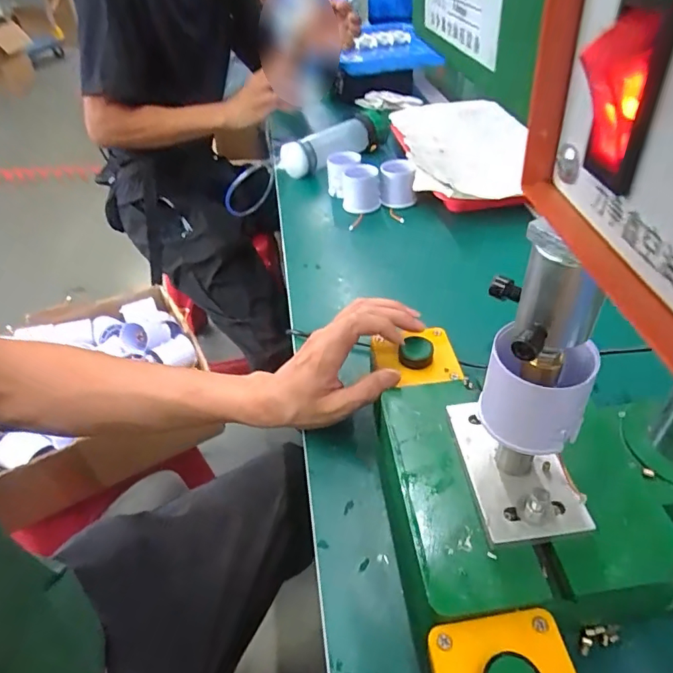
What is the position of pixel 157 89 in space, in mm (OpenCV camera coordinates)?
(-332, -458, 899)

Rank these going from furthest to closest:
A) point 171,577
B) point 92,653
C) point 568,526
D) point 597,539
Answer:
point 171,577 > point 92,653 > point 597,539 > point 568,526

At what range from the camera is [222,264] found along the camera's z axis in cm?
106.5

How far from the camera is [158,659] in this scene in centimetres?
46.6

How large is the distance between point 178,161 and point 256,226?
0.693ft

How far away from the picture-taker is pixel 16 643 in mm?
328

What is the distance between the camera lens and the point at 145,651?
0.47 m

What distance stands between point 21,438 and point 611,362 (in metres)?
0.63

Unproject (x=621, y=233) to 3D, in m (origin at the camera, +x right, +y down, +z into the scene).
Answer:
(0.053, -0.019, 0.088)

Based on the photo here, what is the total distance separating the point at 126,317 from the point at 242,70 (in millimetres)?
1334

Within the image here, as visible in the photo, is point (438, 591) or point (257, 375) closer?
point (438, 591)

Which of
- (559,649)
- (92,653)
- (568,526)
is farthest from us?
(92,653)

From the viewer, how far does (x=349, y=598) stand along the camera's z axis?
326 mm

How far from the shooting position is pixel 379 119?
0.83m

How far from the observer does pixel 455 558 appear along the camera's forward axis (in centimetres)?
28.2

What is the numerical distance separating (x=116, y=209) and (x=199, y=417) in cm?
80.8

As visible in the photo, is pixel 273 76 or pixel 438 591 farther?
pixel 273 76

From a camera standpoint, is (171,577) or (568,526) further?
(171,577)

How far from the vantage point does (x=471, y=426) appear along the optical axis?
1.096 feet

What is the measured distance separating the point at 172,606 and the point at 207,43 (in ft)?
3.22

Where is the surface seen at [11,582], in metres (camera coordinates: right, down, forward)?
(-0.220, 0.166, 0.336)

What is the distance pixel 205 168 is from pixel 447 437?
3.143 feet

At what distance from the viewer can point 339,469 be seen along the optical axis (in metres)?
0.40
